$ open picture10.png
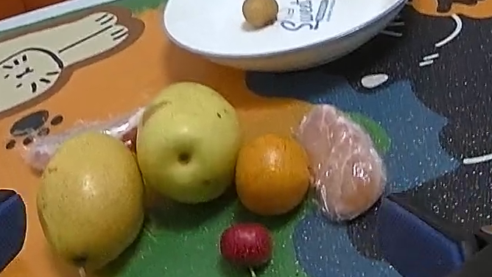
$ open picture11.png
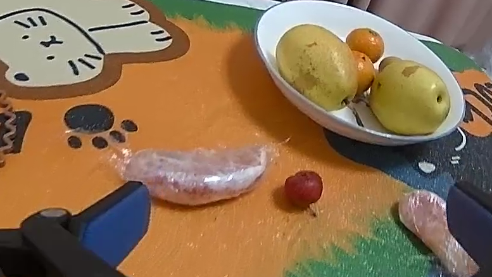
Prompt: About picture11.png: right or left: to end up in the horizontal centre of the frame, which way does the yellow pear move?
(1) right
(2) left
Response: 2

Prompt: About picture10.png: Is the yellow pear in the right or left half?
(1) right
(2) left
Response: 2

